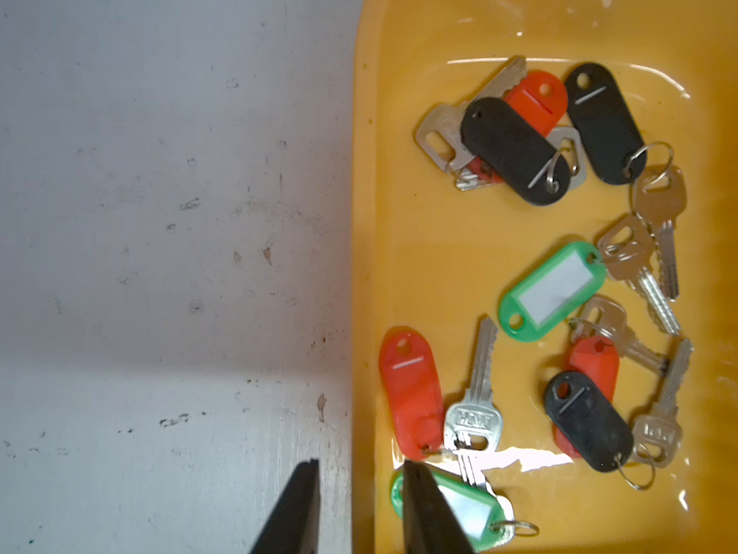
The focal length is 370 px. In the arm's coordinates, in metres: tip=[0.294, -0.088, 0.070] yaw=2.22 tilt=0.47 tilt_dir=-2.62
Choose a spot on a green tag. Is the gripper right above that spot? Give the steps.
Green tag: pixel (470, 512)
Spot straight below the gripper: (358, 485)
Offset right in the image ~ 0.050 m
Offset up in the image ~ -0.042 m
Image right, in the arm's axes = (cos(yaw), sin(yaw)) = (cos(2.22), sin(2.22)) = (-0.605, 0.797)
Image up, in the arm's axes = (-sin(yaw), cos(yaw)) = (-0.797, -0.605)
Move = offset right * image right + offset up * image up = 0.050 * (-0.605, 0.797) + (-0.042) * (-0.797, -0.605) = (0.003, 0.065) m
Target = tip + move = (0.294, -0.088) + (0.003, 0.065) = (0.297, -0.023) m
Length of the move = sqrt(0.003**2 + 0.065**2) = 0.065 m
Lined up (within 0.02 m)? 0.065 >= 0.02, so no
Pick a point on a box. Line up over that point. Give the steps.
Box: pixel (364, 208)
Spot straight below the gripper: (358, 485)
Offset right in the image ~ 0.002 m
Offset up in the image ~ 0.065 m
Image right, in the arm's axes = (cos(yaw), sin(yaw)) = (cos(2.22), sin(2.22)) = (-0.605, 0.797)
Image up, in the arm's axes = (-sin(yaw), cos(yaw)) = (-0.797, -0.605)
Move = offset right * image right + offset up * image up = 0.002 * (-0.605, 0.797) + 0.065 * (-0.797, -0.605) = (-0.053, -0.038) m
Target = tip + move = (0.294, -0.088) + (-0.053, -0.038) = (0.241, -0.126) m
Length of the move = sqrt((-0.053)**2 + (-0.038)**2) = 0.065 m
Lined up already (within 0.02 m)? 0.065 >= 0.02, so no
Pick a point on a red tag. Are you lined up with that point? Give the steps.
Red tag: pixel (410, 391)
Spot straight below the gripper: (358, 485)
Offset right in the image ~ 0.024 m
Offset up in the image ~ 0.007 m
Image right, in the arm's axes = (cos(yaw), sin(yaw)) = (cos(2.22), sin(2.22)) = (-0.605, 0.797)
Image up, in the arm's axes = (-sin(yaw), cos(yaw)) = (-0.797, -0.605)
Move = offset right * image right + offset up * image up = 0.024 * (-0.605, 0.797) + 0.007 * (-0.797, -0.605) = (-0.020, 0.015) m
Target = tip + move = (0.294, -0.088) + (-0.020, 0.015) = (0.274, -0.073) m
Length of the move = sqrt((-0.020)**2 + 0.015**2) = 0.025 m
Lined up (within 0.02 m)? 0.025 >= 0.02, so no
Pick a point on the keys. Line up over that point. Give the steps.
Keys: pixel (551, 287)
Spot straight below the gripper: (358, 485)
Offset right in the image ~ 0.084 m
Offset up in the image ~ 0.045 m
Image right, in the arm's axes = (cos(yaw), sin(yaw)) = (cos(2.22), sin(2.22)) = (-0.605, 0.797)
Image up, in the arm's axes = (-sin(yaw), cos(yaw)) = (-0.797, -0.605)
Move = offset right * image right + offset up * image up = 0.084 * (-0.605, 0.797) + 0.045 * (-0.797, -0.605) = (-0.087, 0.040) m
Target = tip + move = (0.294, -0.088) + (-0.087, 0.040) = (0.207, -0.048) m
Length of the move = sqrt((-0.087)**2 + 0.040**2) = 0.096 m
Lined up already (within 0.02 m)? 0.096 >= 0.02, so no
